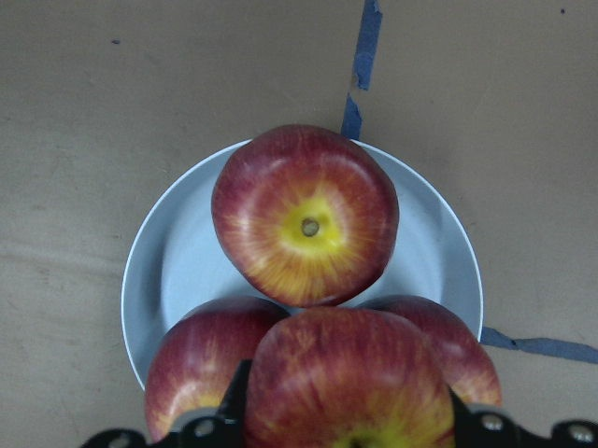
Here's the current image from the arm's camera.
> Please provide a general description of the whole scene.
Red and yellow apples are seen from above, with a pale, round dish resting on a brownish surface marked with strips of blue tape. One apple is in the foreground between the dark jaws of a gripper, while three others are arranged on the dish.
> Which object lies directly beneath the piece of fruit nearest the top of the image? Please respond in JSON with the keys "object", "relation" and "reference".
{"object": "apple", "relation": "on", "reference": "pale blue dish"}
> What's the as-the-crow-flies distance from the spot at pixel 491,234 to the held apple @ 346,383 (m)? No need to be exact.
0.16
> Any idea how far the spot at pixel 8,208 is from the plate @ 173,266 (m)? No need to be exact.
0.10
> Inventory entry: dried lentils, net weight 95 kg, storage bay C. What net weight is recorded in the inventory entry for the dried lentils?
The recorded net weight of the dried lentils is 95 kg.
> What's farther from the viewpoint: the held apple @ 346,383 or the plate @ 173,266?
plate
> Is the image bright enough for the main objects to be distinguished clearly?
Yes, the lighting is sufficient for the main objects to be distinguished clearly.
